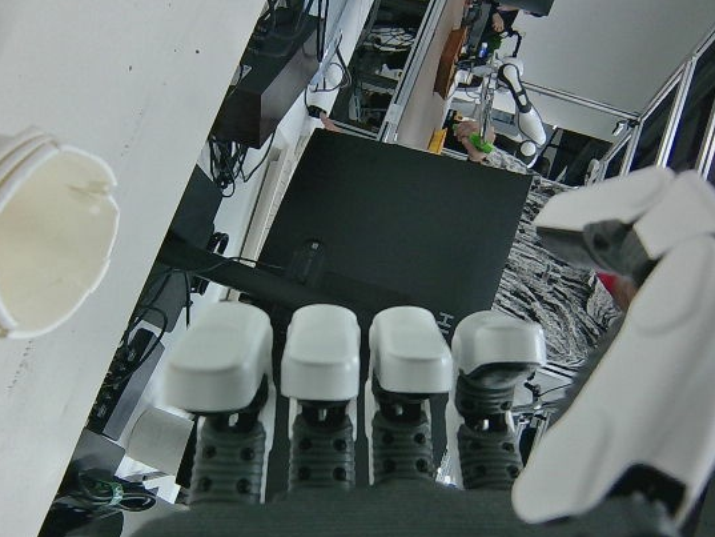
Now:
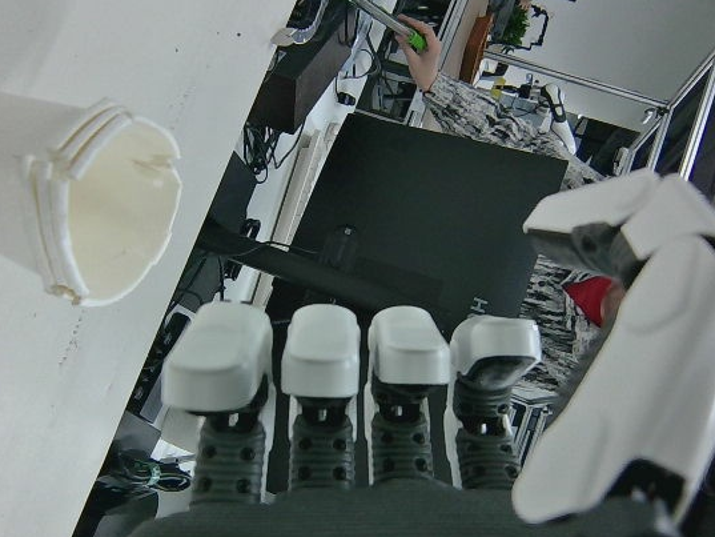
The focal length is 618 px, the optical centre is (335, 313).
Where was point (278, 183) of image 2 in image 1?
[247, 196]
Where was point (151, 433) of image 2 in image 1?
[115, 451]
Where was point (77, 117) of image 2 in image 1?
[1, 147]
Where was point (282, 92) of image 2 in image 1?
[247, 107]
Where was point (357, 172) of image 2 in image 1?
[324, 186]
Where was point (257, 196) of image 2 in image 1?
[224, 210]
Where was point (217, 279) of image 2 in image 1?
[183, 294]
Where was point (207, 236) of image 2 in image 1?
[171, 252]
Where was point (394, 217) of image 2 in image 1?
[361, 232]
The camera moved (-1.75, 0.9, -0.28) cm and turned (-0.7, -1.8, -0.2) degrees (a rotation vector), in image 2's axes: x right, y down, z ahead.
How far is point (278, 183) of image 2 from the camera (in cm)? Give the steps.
In image 1: (247, 196)
Lens distortion: small
Corrected for the turn = (247, 196) rotated by (0.7, 1.8, 0.2) degrees = (267, 188)
Shift in x = 267 − 278 = -11 px
Pixels from centre = 267 − 335 = -68 px
Depth = (focal length × move right − pixels from centre × move ahead) ÷ shift = (618 × (-1.75) − (-68) × (-0.28)) ÷ (-11) = (-1081.5 − 19.04) ÷ (-11) = -1100.54 ÷ (-11) = 100.0 cm
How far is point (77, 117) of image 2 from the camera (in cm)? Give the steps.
In image 1: (1, 147)
Lens distortion: small
Corrected for the turn = (1, 147) rotated by (0.7, 1.8, 0.2) degrees = (25, 141)
Shift in x = 25 − 77 = -52 px
Pixels from centre = 25 − 335 = -310 px
Depth = (focal length × move right − pixels from centre × move ahead) ÷ shift = (618 × (-1.75) − (-310) × (-0.28)) ÷ (-52) = (-1081.5 − 86.8) ÷ (-52) = -1168.3 ÷ (-52) = 22.5 cm
